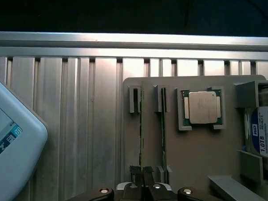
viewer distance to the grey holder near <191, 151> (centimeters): 23.9
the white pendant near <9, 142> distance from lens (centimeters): 20.8
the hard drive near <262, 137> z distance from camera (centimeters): 20.5
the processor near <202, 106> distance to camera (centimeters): 23.0
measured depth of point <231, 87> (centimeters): 24.9
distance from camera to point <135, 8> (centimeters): 115.0
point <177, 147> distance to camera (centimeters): 23.8
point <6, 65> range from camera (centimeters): 25.2
